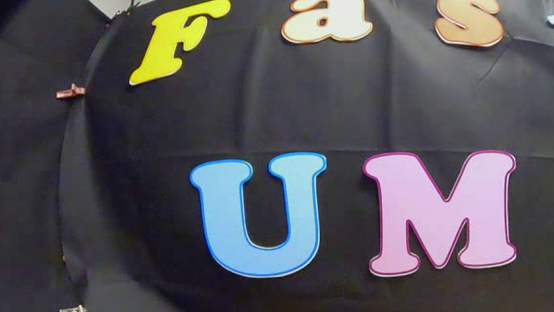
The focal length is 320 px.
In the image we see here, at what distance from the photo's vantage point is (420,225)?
647mm

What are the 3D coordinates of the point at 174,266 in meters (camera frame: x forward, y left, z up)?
(0.818, 0.318, -0.319)

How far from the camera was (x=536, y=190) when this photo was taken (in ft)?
1.90

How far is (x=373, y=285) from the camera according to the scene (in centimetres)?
66.3

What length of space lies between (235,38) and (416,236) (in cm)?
81.3

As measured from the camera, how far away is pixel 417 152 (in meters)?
0.68

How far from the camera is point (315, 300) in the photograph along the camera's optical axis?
700mm

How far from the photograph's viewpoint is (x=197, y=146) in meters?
0.84

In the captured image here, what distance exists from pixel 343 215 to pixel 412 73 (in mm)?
438

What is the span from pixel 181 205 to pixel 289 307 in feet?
1.36

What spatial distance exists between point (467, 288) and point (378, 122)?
51.6cm

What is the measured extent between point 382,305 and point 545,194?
1.772 feet

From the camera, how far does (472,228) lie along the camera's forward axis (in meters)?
0.61

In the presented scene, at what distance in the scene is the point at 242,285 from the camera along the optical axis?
0.76m

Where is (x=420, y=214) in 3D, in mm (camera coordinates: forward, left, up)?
(652, -324, -149)

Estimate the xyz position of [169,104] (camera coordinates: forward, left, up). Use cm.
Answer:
(90.6, 34.0, 18.3)

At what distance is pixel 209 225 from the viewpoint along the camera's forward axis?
790 millimetres

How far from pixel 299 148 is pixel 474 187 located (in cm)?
43.3
